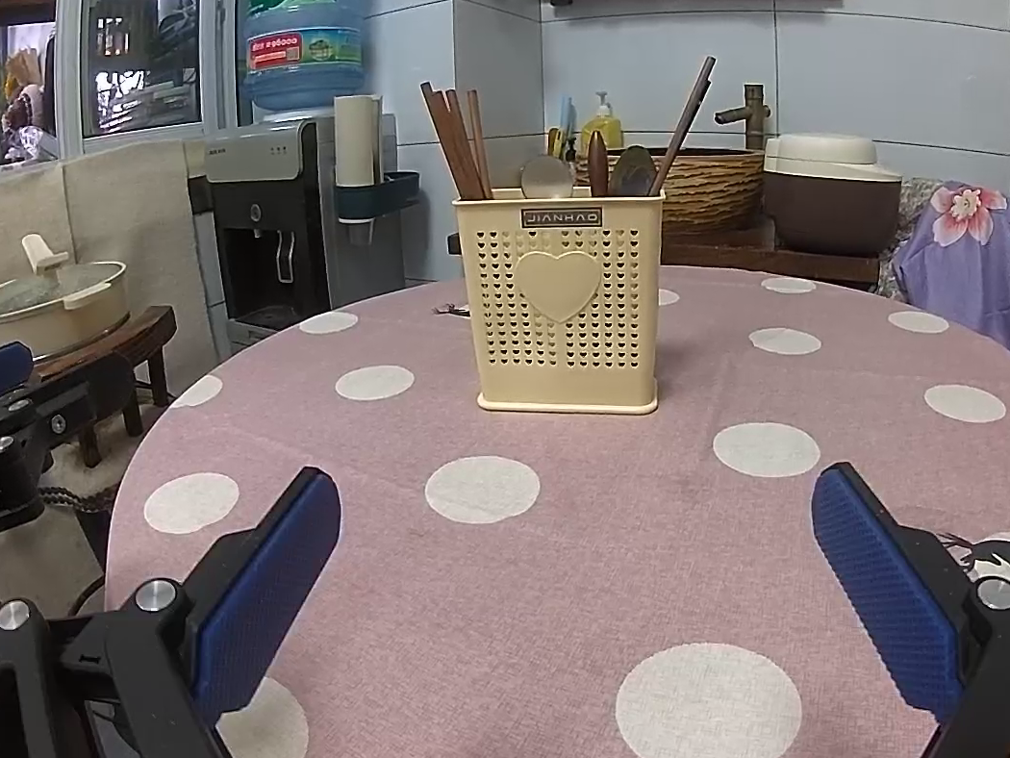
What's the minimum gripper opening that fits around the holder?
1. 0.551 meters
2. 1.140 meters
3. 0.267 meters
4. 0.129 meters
4
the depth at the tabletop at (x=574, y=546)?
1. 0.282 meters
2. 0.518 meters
1
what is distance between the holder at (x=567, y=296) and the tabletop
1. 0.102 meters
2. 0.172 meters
2
